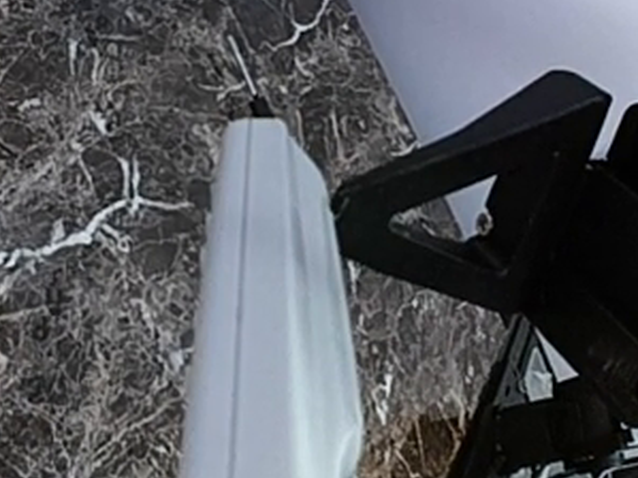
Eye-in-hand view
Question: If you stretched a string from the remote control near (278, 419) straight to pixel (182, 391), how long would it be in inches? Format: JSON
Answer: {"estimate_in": 12.7}

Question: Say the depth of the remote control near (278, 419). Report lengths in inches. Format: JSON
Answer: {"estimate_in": 3.1}

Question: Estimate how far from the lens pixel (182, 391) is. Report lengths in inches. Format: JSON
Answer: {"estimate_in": 15.3}

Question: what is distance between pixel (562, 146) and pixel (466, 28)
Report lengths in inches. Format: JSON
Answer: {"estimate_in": 24.1}

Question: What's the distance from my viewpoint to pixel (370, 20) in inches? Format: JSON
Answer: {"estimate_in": 30.6}

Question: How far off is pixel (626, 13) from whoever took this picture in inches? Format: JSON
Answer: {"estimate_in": 26.1}

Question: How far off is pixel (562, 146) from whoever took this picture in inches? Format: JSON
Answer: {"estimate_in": 6.7}

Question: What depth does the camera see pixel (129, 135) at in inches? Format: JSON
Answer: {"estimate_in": 16.1}

